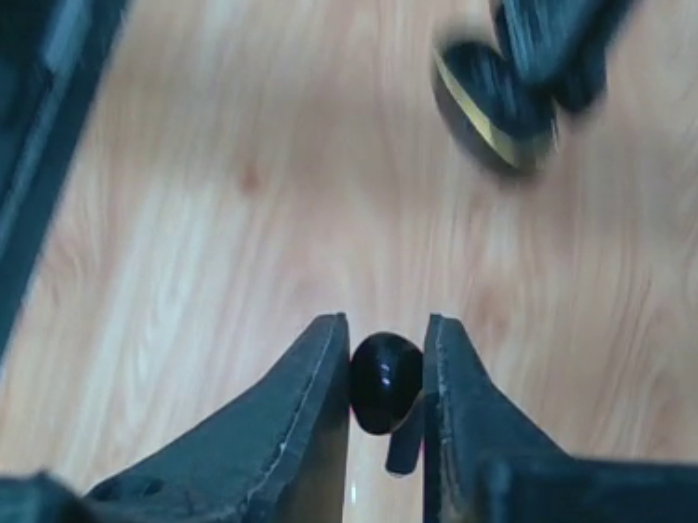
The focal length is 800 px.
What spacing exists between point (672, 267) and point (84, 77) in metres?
0.405

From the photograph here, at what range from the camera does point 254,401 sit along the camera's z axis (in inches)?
4.04

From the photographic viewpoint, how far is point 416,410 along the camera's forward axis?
0.140 m

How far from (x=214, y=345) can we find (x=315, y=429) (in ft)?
1.259

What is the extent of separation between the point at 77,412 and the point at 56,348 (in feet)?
0.134

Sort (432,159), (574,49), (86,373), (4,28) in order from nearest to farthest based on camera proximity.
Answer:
1. (574,49)
2. (86,373)
3. (432,159)
4. (4,28)

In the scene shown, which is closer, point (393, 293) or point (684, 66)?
point (393, 293)

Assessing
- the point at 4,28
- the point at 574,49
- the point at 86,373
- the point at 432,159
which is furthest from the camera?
the point at 4,28

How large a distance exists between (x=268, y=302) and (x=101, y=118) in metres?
0.175

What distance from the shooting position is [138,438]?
454 millimetres

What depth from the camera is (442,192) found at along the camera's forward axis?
19.58 inches

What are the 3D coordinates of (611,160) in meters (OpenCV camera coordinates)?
(0.168, -0.064, 0.497)

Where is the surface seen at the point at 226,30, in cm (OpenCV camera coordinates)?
(-8.4, -16.0, 55.6)

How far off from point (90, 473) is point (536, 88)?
33.5 cm

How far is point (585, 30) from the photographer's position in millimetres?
230

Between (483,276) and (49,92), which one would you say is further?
(49,92)

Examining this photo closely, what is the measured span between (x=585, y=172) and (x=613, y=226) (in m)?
0.040

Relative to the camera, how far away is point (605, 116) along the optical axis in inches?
20.03

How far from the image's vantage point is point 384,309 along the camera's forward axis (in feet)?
1.546

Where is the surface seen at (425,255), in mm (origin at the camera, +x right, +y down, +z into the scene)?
(47, -4, 482)

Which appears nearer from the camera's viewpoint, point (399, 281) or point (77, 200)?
point (399, 281)

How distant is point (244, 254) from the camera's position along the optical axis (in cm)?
49.1

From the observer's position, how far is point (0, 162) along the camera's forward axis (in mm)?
524
